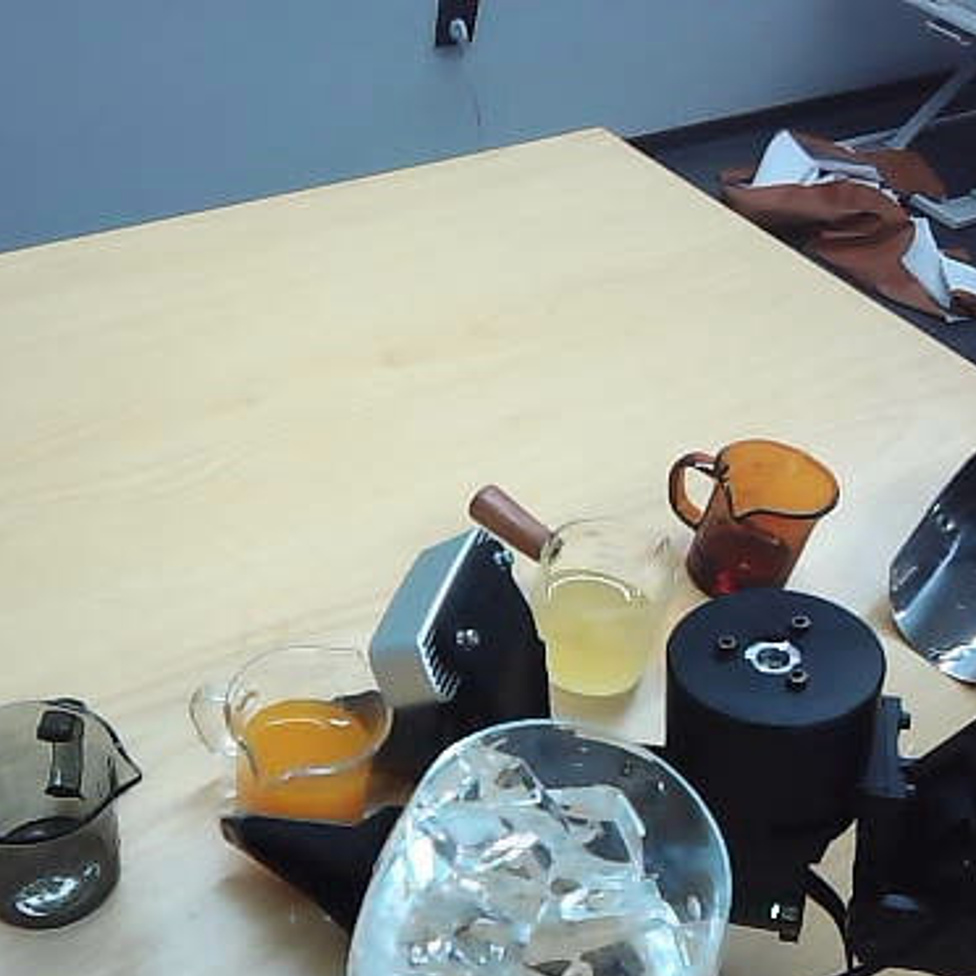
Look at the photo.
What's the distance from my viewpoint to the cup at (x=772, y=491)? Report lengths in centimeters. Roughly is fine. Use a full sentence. The range from the camera to the cup at (x=772, y=491) is 57 centimeters.
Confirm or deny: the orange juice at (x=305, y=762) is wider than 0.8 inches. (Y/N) Y.
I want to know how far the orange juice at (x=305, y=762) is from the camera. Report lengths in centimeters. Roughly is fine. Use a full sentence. Looking through the camera, the orange juice at (x=305, y=762) is about 43 centimeters away.
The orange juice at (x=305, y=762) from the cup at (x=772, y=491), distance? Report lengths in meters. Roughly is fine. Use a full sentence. The 3D distance between the orange juice at (x=305, y=762) and the cup at (x=772, y=491) comes to 0.28 meters.
